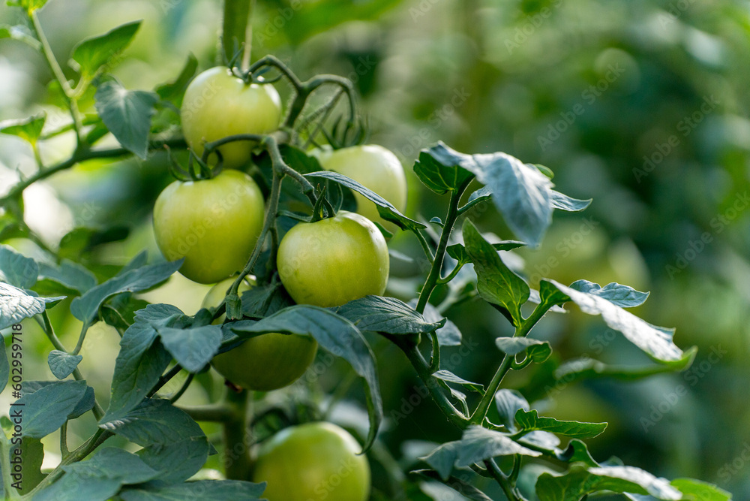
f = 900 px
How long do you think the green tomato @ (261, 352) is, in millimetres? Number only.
74

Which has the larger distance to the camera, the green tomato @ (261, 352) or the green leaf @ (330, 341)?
green tomato

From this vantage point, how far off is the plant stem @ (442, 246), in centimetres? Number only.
49.8

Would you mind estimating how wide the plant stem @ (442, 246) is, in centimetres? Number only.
0.5

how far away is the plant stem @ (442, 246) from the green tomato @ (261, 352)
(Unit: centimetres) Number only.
13.2

